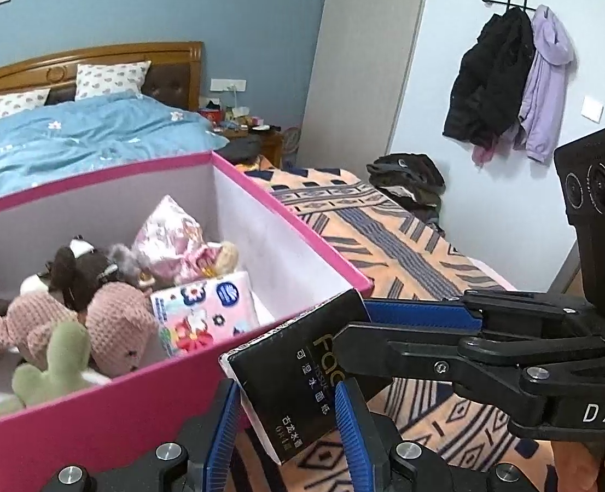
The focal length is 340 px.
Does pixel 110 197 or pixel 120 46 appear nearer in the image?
pixel 110 197

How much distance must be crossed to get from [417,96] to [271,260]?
5.734ft

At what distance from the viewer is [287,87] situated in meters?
2.301

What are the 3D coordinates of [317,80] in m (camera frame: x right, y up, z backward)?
(0.118, 1.231, -2.283)

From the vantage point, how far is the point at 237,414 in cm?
10.4

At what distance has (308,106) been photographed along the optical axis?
2422mm

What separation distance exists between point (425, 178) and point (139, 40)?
1.800 metres

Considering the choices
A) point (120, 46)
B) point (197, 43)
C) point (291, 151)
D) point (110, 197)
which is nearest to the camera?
point (110, 197)

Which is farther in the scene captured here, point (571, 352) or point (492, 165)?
point (492, 165)

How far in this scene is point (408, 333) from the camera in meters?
0.107

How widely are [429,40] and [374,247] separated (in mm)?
1654

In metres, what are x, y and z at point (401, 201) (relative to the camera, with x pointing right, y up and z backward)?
(0.488, 0.233, -1.625)

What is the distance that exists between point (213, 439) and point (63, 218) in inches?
11.61

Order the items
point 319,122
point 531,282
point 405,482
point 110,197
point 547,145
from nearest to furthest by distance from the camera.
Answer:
1. point 405,482
2. point 110,197
3. point 547,145
4. point 531,282
5. point 319,122

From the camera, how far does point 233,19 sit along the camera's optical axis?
1.818m

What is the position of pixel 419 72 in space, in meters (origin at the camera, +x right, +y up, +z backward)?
(0.640, 0.980, -1.611)

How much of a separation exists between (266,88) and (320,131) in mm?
503

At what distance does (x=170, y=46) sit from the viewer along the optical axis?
5.504 feet

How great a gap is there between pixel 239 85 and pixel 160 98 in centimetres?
58.8

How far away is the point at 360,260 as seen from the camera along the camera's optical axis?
0.416 meters

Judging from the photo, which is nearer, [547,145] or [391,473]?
[391,473]

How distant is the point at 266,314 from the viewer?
303 mm

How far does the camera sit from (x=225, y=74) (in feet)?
6.603
